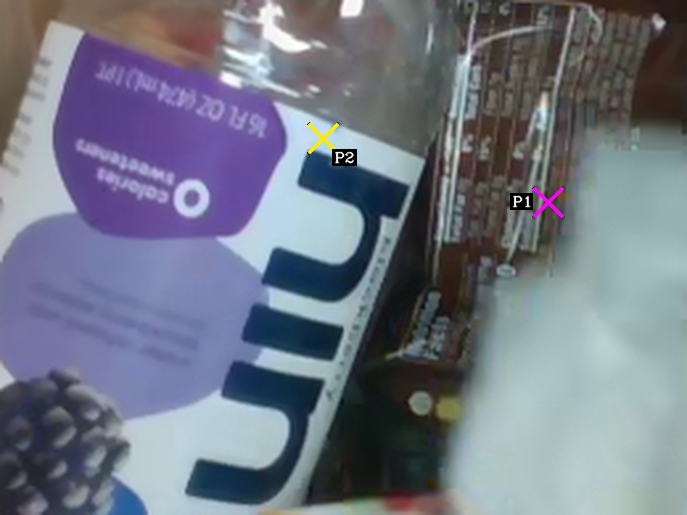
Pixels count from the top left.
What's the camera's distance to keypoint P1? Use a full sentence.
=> Looking through the camera, keypoint P1 is about 11.9 in away.
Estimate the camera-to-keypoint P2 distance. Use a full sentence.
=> The depth of keypoint P2 is 10.5 in.
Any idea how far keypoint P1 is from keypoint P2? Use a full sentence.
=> The direct distance between keypoint P1 and keypoint P2 works out to 2.2 in.
